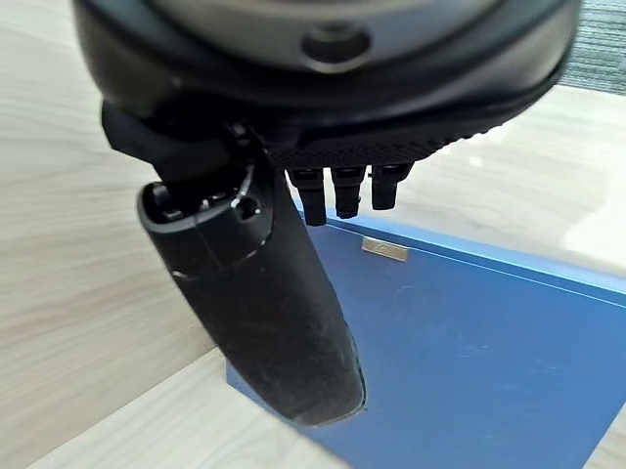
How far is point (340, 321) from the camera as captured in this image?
8.5 cm

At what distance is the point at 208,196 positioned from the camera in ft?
0.196

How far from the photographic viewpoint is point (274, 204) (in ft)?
0.207

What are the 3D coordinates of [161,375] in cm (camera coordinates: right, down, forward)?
(-17.2, 15.1, 34.0)

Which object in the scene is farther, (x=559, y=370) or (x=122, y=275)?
(x=122, y=275)

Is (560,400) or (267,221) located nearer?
(267,221)

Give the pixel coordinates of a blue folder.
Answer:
(469,343)

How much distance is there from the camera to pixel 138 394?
32.0cm

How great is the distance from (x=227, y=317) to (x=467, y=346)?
187 mm

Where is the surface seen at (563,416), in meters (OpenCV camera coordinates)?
(0.151, 0.104, 0.176)

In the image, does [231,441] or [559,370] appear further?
[231,441]

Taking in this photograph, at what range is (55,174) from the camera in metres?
0.202

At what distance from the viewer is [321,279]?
0.076m

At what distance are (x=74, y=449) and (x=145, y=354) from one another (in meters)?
0.095

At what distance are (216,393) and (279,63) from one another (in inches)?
14.55

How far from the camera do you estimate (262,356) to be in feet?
0.241

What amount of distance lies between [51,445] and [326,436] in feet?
0.815

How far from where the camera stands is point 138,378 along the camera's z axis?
1.031ft
